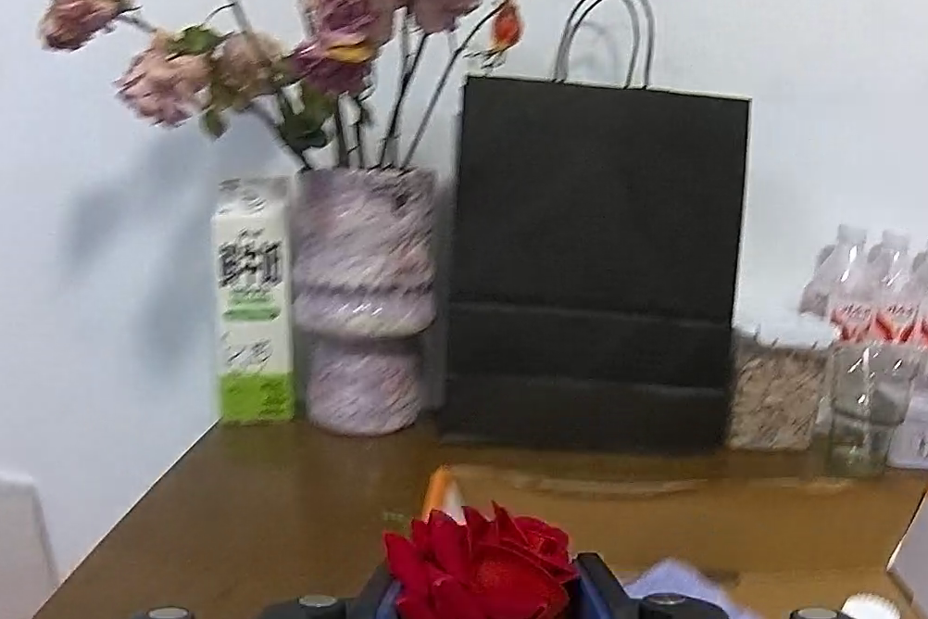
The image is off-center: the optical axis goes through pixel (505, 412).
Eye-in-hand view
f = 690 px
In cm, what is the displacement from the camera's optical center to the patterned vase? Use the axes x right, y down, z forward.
(-11.6, -8.7, 59.5)
